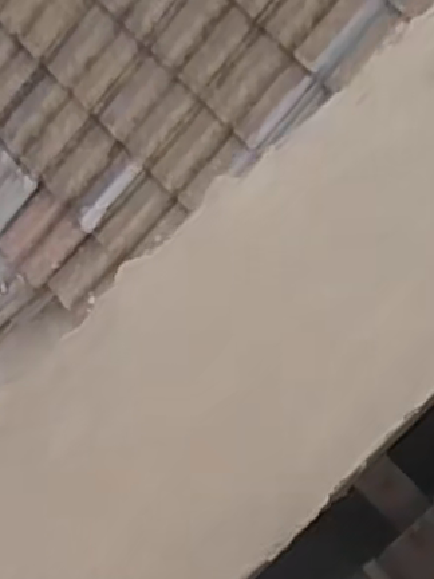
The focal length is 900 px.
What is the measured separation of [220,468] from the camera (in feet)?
1.479

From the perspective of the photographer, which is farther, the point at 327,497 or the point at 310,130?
the point at 310,130

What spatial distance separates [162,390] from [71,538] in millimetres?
90

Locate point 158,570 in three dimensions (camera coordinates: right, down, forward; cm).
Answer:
(-2.9, 14.0, 43.6)

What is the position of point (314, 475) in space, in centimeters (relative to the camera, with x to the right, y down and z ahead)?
(4.8, 9.2, 43.8)

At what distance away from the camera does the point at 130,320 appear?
481 mm

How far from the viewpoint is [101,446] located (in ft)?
1.523

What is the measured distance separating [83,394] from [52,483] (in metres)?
0.049

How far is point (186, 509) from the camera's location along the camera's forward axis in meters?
0.446

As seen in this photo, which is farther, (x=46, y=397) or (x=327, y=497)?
(x=46, y=397)

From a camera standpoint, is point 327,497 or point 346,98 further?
point 346,98

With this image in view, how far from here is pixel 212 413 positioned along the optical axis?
46.0cm

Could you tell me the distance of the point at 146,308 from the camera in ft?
1.579

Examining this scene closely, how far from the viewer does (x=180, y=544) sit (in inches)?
17.31

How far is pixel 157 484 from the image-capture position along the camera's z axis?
1.490 ft

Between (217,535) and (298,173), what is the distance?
0.189 m

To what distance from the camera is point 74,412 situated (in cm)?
47.1

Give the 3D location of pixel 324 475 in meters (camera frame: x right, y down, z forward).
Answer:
(0.053, 0.091, 0.436)

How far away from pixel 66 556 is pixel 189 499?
7.0 centimetres

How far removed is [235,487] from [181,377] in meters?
0.064

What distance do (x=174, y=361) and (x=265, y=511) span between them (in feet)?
0.304
